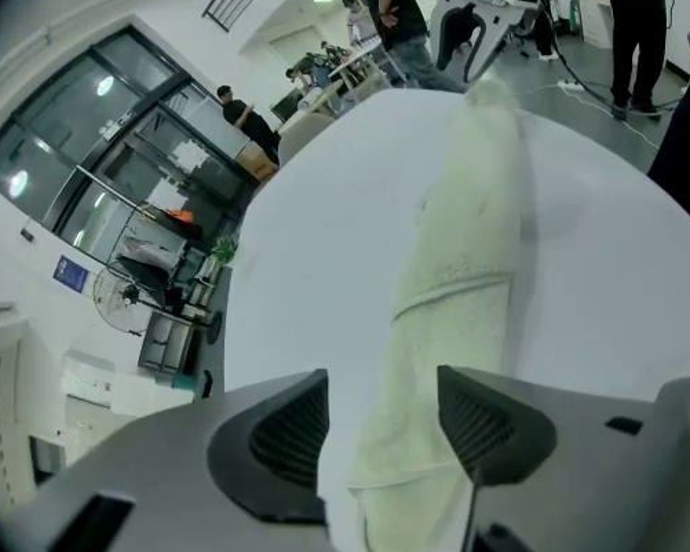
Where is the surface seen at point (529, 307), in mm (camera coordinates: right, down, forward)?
(147, 27, 127)

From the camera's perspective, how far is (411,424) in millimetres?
150

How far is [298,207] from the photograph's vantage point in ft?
1.461

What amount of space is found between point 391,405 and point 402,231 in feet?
0.619

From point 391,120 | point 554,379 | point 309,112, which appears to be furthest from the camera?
point 309,112

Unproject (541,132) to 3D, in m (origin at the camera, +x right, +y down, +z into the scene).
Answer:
(0.247, -0.189, 0.160)

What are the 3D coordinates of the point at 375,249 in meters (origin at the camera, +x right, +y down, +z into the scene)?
(0.037, -0.033, 0.255)

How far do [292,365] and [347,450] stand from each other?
0.127m

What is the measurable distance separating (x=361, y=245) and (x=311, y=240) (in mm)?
114

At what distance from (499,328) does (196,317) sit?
3466 millimetres

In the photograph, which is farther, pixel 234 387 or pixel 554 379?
pixel 234 387

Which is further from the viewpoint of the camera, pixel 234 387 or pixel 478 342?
pixel 234 387

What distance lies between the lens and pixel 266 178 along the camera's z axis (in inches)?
143.38

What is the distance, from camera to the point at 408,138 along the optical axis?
12.32 inches

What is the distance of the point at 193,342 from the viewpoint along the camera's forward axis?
8.306 ft

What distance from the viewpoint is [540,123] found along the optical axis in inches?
6.47

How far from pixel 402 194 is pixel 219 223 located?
150.71 inches

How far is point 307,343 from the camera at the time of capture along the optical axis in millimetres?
263

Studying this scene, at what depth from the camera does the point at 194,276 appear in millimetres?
2849

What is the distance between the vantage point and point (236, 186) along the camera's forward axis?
11.493ft

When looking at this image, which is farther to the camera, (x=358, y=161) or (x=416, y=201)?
(x=358, y=161)

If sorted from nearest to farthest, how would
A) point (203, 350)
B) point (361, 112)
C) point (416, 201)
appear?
point (416, 201) < point (361, 112) < point (203, 350)

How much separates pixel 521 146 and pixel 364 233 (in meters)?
0.240
